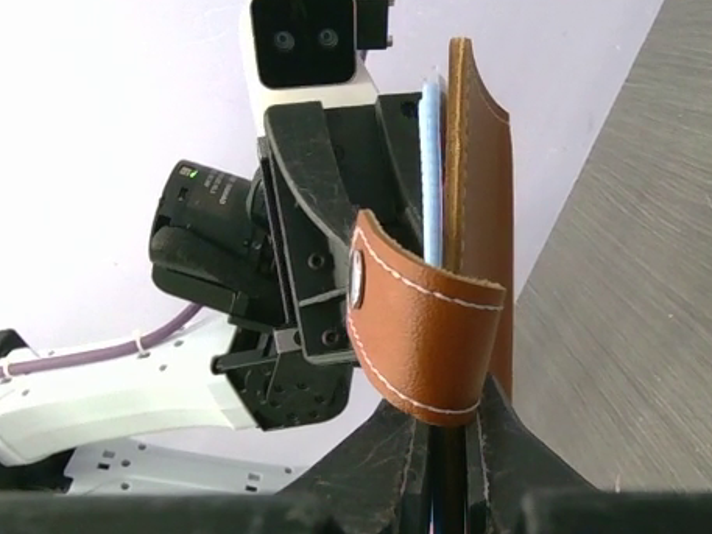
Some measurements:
> Range to the spot at pixel (334, 69)? I need it in inches.
11.6 in
> Range to the spot at pixel (599, 296)? I need it in inches.
21.3 in
> Range to the spot at pixel (680, 64)? I need it in inches.
21.3 in
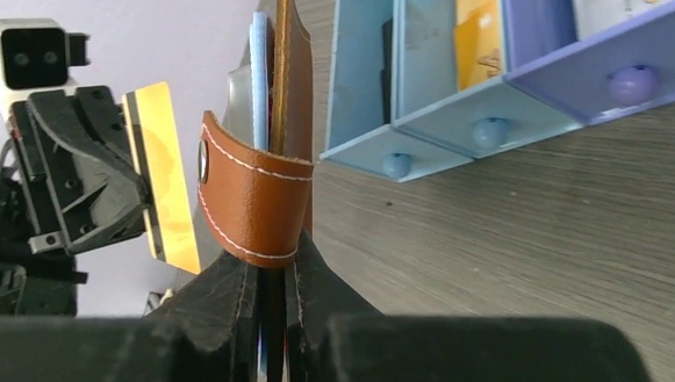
> Range to the spot at pixel (529, 167)? I need it in inches.
12.5 in
> Range to the spot at pixel (126, 200)? I need it in inches.
9.8 in
> Range to the spot at pixel (473, 197)? I need it in inches.
13.6 in
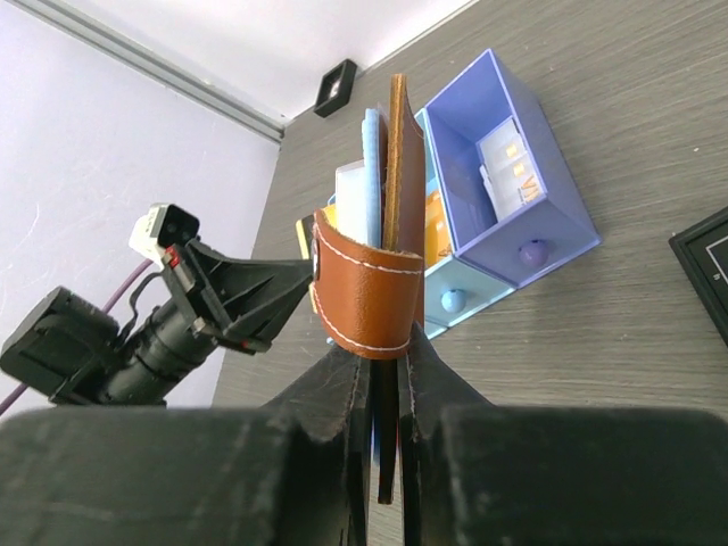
> Range to the spot at pixel (610, 48)? I need it in inches.
15.0 in
> Range to the spot at pixel (372, 110)? I need it in inches.
4.6 in
> Range to the spot at pixel (372, 101)? I need it in inches.
26.4 in
